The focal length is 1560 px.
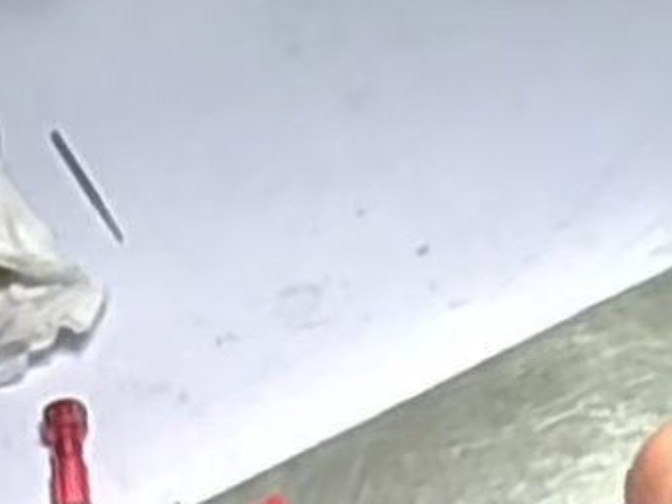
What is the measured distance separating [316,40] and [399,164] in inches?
2.08

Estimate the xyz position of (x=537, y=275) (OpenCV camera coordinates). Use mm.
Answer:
(48, 6, 372)

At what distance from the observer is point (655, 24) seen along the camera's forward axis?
0.429 m

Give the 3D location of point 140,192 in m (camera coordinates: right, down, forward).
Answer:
(-0.050, -0.015, 0.396)

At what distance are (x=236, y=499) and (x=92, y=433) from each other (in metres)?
0.037

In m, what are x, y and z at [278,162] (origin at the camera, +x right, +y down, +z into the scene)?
(-0.015, -0.023, 0.401)

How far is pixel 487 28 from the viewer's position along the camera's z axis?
0.431 m

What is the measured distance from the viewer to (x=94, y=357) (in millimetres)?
362

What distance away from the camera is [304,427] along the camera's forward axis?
346 millimetres

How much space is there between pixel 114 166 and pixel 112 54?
4.5cm

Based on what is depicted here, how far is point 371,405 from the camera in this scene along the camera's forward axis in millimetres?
349

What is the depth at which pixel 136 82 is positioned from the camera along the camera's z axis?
423 mm

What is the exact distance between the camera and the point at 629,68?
0.418 metres

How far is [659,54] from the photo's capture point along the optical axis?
421 mm

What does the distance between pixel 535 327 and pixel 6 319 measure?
0.402 feet

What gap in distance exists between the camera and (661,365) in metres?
0.350

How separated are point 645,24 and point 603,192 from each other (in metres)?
0.064

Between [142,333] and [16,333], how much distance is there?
2.9 cm
